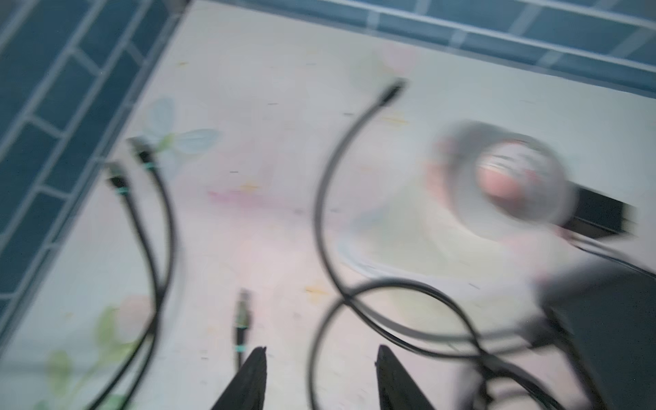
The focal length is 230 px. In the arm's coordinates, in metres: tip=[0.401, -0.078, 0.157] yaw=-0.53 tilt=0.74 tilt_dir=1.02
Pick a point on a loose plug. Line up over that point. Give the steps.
Loose plug: at (243, 309)
Spot straight below the gripper: (315, 315)
Gap right in the picture ≈ -0.075 m
Gap up in the picture ≈ 0.006 m
Picture right, in the arm's axes = (cos(yaw), sin(yaw)) = (cos(-0.53), sin(-0.53)) = (0.863, -0.506)
Picture up, in the arm's axes = (-sin(yaw), cos(yaw)) = (0.506, 0.863)
Move = gap right × picture right + gap up × picture up = -0.075 × (0.863, -0.506) + 0.006 × (0.506, 0.863) = (-0.062, 0.043) m
Goal = tip + move = (0.401, -0.078) + (-0.062, 0.043) = (0.339, -0.035) m
Distance to move = √((-0.062)² + 0.043²) = 0.075 m
Lined up already (within 0.02 m)? 0.075 ≥ 0.02, so no
